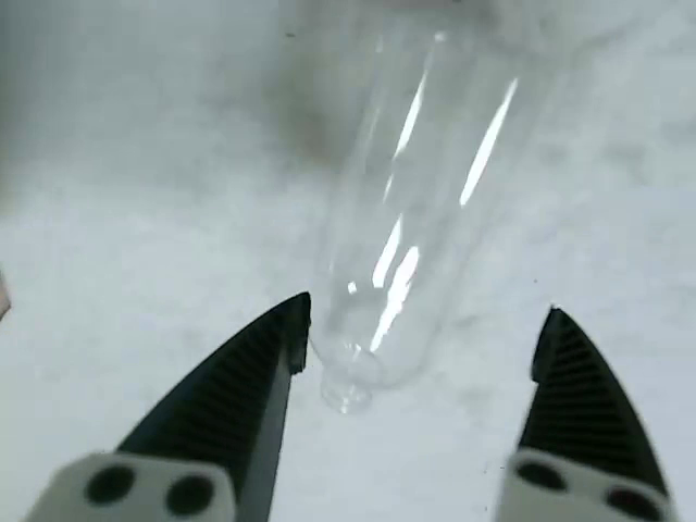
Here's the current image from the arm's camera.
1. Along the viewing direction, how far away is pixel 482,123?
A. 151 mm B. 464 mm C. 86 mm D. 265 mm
A
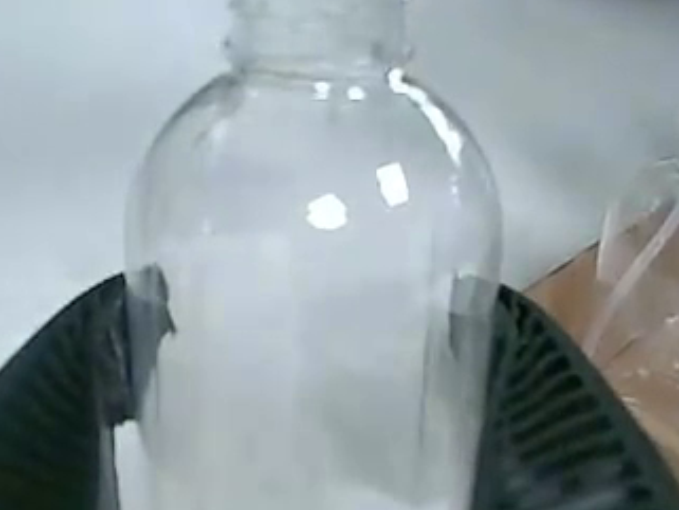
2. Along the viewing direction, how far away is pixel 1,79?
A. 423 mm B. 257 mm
A
